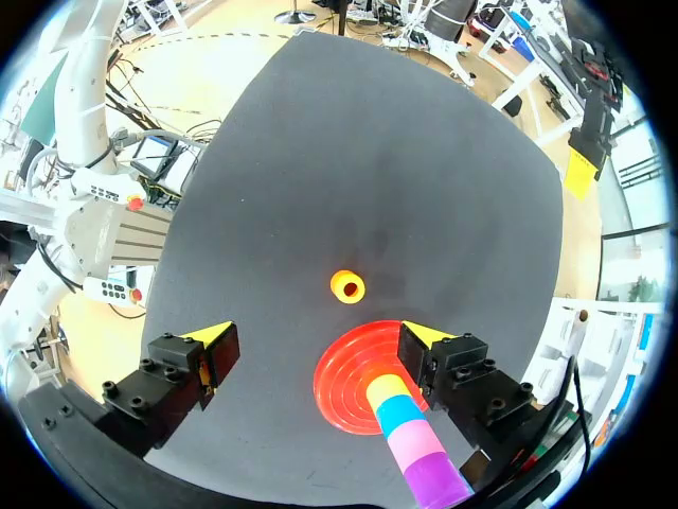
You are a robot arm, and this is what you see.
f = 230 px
Determine the distance from the orange cylinder located at (348,284) to pixel (304,361). Use a full sentence.
The orange cylinder located at (348,284) and pixel (304,361) sit about 11.7 centimetres from each other.
whether pixel (293,150) is farther from the viewer than the orange cylinder located at (348,284)
yes
Camera distance of pixel (303,202)? Use a full sentence.
From the viewpoint of this photo, pixel (303,202) is 26.0 centimetres away.
Of pixel (304,361) and pixel (144,150), which is a longer way from the camera? Use a full sentence.
Measured from the camera, the farther of pixel (304,361) and pixel (144,150) is pixel (144,150).
How far is pixel (217,156) from where the picture was taken? Use a full sentence.
The scene depth at pixel (217,156) is 26.1 centimetres.
How far is pixel (219,164) from where the picture was taken? Use a full sentence.
Relative to the camera, pixel (219,164) sits at a depth of 26.0 centimetres.
So how far away from us is pixel (157,330) in this picture? Use a full sentence.
The distance from the camera to pixel (157,330) is 24.1 centimetres.
